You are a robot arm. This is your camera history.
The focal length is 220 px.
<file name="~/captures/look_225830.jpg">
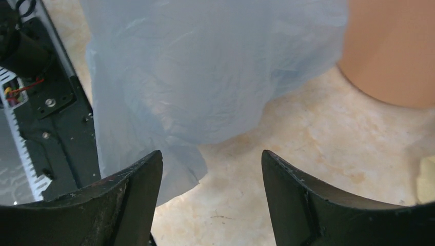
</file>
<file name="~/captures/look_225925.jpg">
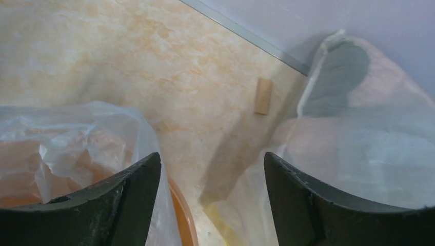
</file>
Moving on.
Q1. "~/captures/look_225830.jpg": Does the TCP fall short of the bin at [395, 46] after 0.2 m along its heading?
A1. No

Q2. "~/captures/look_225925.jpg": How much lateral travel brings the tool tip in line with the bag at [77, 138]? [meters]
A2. 0.103 m to the left or so.

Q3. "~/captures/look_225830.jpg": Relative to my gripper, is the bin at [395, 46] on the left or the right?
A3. Confirmed: right.

